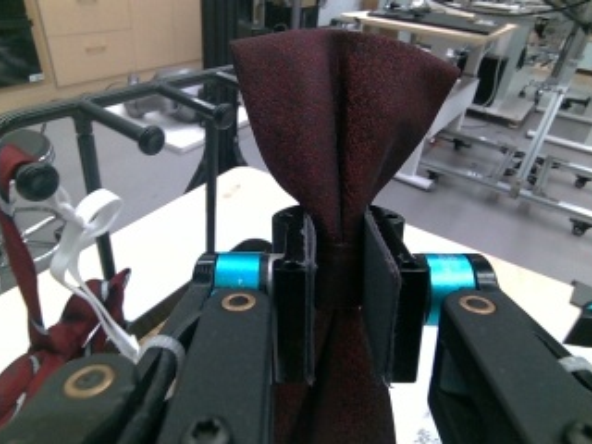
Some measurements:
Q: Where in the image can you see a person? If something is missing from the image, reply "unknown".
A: unknown
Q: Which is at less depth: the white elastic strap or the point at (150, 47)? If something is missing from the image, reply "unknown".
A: The white elastic strap.
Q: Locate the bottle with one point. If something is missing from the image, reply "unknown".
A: unknown
